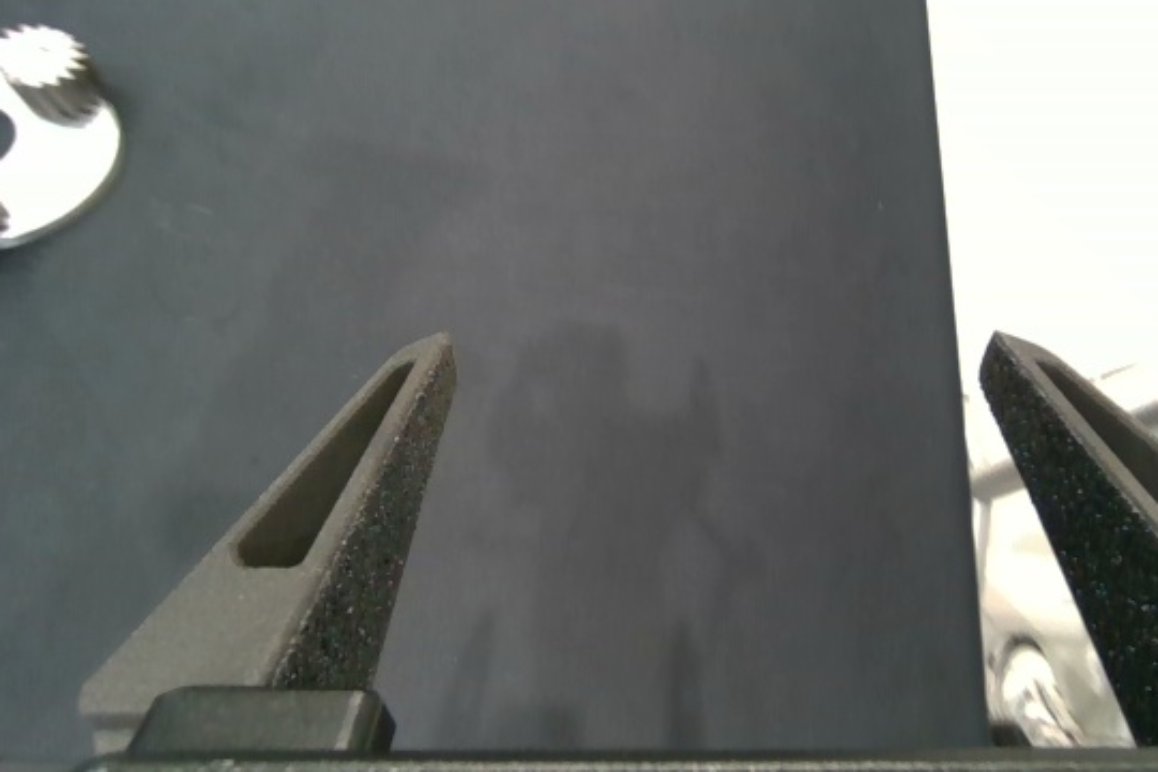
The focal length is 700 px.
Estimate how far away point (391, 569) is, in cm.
9.5
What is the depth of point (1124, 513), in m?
0.086
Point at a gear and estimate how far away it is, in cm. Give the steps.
Pixel: (48, 65)
Edges: (18, 91), (82, 51)
Apparent span = √((82 − 18)² + (91 − 51)²) = 75 px
Actual span ≈ 3.8 cm
Distance = focal length × actual span / apparent span = 700 × 3.8 / 75 = 35.5 cm
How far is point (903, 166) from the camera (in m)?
0.514
